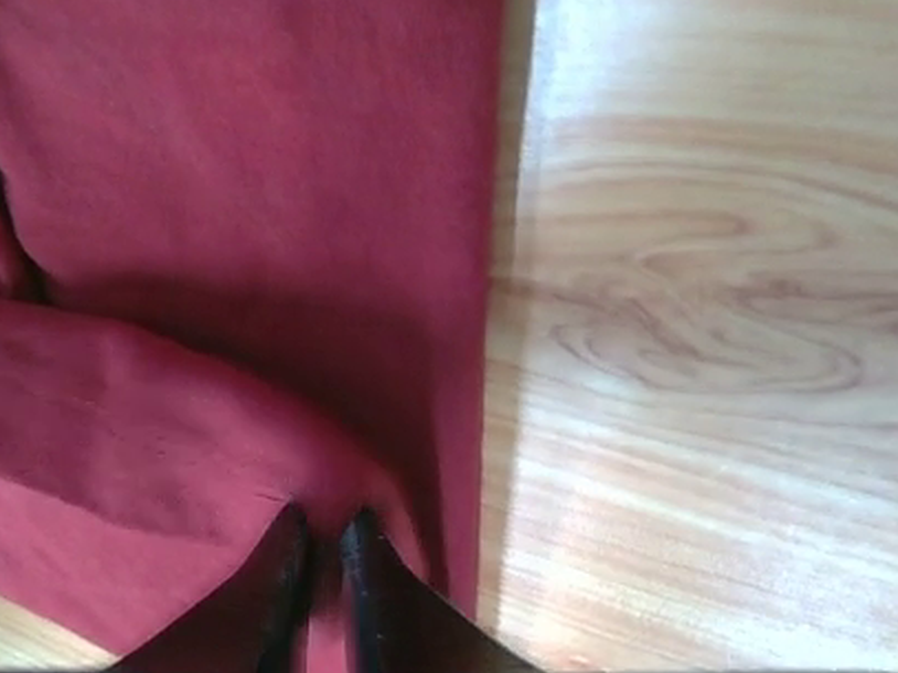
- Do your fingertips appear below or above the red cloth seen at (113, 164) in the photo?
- Below
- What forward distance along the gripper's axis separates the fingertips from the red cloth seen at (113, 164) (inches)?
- 2.1 inches
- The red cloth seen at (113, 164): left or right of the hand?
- Left
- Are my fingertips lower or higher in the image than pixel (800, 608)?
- Higher
